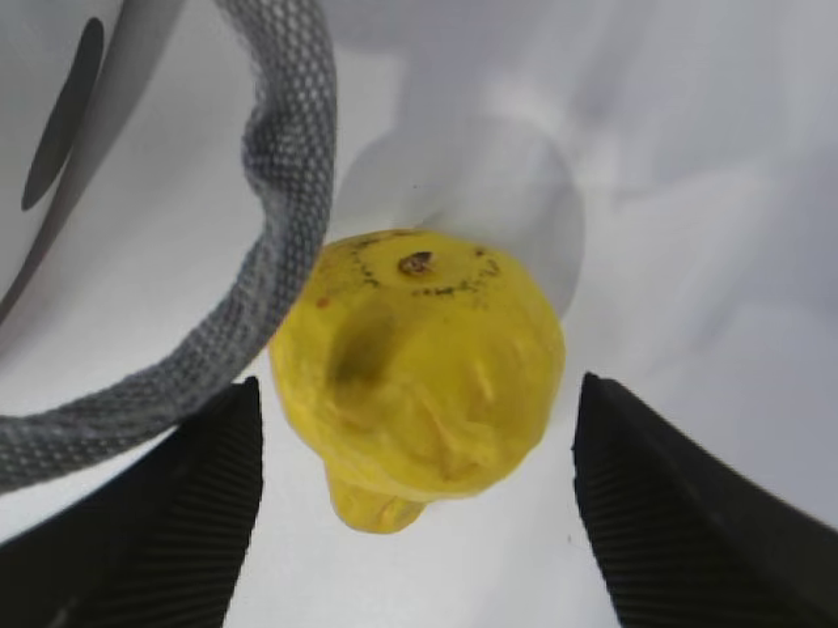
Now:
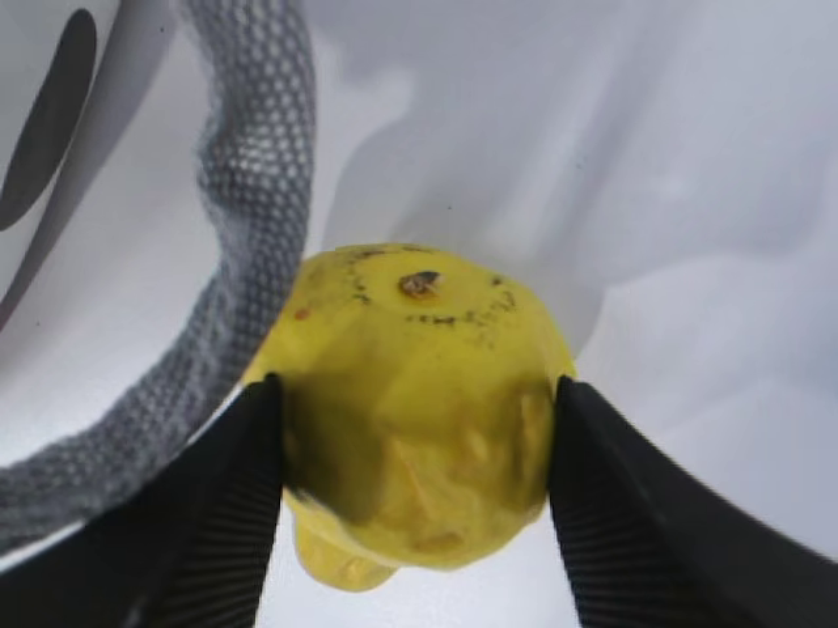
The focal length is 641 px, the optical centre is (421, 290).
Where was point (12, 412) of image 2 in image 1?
[22, 389]
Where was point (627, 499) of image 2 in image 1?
on the gripper
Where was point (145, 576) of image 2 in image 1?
on the gripper
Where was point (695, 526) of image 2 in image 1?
on the gripper
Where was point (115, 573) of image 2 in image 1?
on the gripper
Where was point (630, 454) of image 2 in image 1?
on the gripper
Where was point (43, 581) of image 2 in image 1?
on the gripper
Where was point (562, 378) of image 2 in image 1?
on the gripper
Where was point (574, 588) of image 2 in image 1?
on the gripper
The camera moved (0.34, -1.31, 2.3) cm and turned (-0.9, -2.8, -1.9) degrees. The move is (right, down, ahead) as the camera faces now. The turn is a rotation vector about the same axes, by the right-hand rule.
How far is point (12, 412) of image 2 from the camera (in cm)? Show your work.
Same point in image 1: (22, 389)
Lens distortion: small
With the camera's turn undone = (22, 389) rotated by (0.9, 2.8, 1.9) degrees = (62, 364)
Shift in x = 62 - 12 = 50 px
Pixels from centre = 62 - 421 = -359 px
Depth = (focal length * move right - pixels from centre * move ahead) / shift = (641 * 0.34 - (-359) * 2.3) / 50 = (217.94 - (-825.7)) / 50 = 1043.64 / 50 = 20.9 cm
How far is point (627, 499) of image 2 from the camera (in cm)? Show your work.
Same point in image 1: it moves with the camera, so can't triangulate
Estimated depth ~ 8.0 cm
